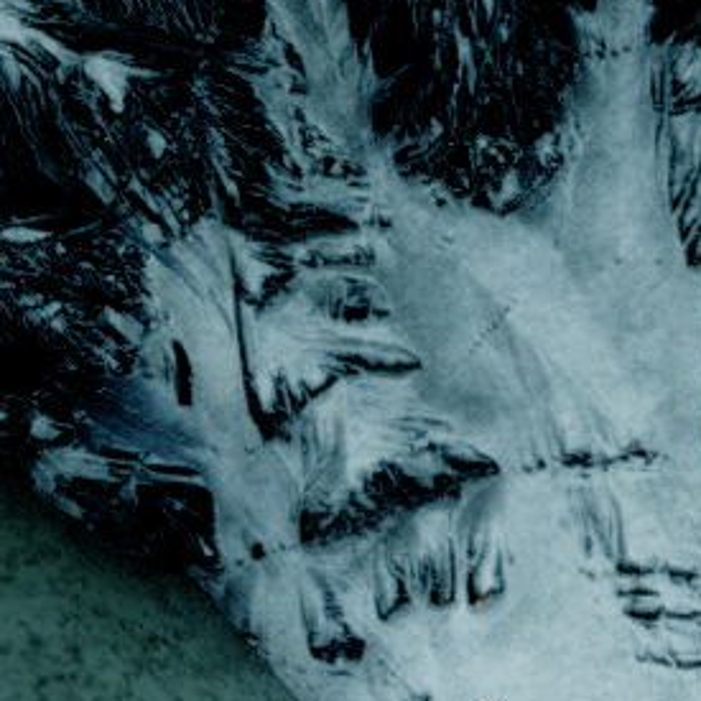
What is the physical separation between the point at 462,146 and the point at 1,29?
509 millimetres

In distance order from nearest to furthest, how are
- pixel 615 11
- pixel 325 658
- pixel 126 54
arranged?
pixel 126 54 < pixel 615 11 < pixel 325 658

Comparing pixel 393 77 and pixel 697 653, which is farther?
pixel 697 653

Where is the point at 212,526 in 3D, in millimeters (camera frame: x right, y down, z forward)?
(-181, 211, 1092)

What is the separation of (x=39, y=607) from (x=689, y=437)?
2.38ft

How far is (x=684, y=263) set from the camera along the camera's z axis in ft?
3.06

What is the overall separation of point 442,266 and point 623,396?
0.25 meters

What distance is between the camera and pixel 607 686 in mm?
1078

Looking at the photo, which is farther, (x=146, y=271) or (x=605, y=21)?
(x=146, y=271)

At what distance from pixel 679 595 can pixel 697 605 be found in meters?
0.02

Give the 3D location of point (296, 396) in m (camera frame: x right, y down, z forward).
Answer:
(-0.07, 0.05, 1.01)

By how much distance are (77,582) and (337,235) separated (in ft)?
1.62

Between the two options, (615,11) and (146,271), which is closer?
(615,11)

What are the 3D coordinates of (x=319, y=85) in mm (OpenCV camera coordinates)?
(-36, -305, 891)

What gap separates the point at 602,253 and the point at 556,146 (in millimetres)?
133

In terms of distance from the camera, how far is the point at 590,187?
3.05ft

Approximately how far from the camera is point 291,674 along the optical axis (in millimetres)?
1163

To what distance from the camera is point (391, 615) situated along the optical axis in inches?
44.3

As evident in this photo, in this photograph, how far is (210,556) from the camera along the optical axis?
1.10 m

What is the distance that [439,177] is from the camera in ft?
3.02

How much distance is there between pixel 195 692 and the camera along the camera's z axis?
3.30 feet

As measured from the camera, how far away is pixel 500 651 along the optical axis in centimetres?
110

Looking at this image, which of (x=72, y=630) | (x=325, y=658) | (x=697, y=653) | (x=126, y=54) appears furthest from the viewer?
(x=325, y=658)
